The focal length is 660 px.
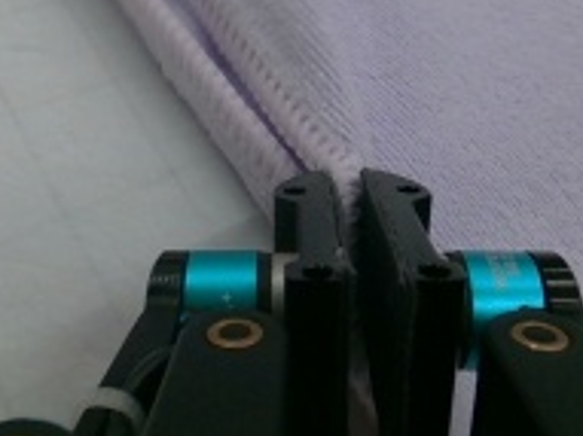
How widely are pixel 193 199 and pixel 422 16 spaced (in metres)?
0.073

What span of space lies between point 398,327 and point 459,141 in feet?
0.189

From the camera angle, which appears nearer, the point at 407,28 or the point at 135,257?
the point at 135,257

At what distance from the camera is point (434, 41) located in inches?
5.77

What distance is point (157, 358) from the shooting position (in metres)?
0.074

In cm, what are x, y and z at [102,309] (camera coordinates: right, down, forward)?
(-2.9, 1.4, 10.3)

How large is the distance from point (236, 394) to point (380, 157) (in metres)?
0.064

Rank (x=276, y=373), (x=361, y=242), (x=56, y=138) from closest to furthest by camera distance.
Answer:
1. (x=276, y=373)
2. (x=361, y=242)
3. (x=56, y=138)

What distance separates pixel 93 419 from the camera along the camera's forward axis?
6.4 cm

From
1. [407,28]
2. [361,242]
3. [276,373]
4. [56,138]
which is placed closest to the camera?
[276,373]

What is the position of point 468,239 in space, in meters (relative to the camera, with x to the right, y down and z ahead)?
(0.029, 0.003, 0.110)

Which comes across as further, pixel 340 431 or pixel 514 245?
pixel 514 245

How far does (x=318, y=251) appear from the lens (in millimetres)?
81

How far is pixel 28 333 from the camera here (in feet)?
0.323

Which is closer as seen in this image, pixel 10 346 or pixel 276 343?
pixel 276 343

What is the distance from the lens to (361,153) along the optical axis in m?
0.107

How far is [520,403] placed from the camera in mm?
63

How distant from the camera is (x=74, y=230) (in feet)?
0.356

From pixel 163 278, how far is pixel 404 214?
33 mm

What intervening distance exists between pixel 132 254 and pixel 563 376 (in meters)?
0.069

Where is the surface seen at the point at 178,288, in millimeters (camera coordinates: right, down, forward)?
(-14, 8, 80)

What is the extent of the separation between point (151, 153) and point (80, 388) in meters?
0.043

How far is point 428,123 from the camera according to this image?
127mm
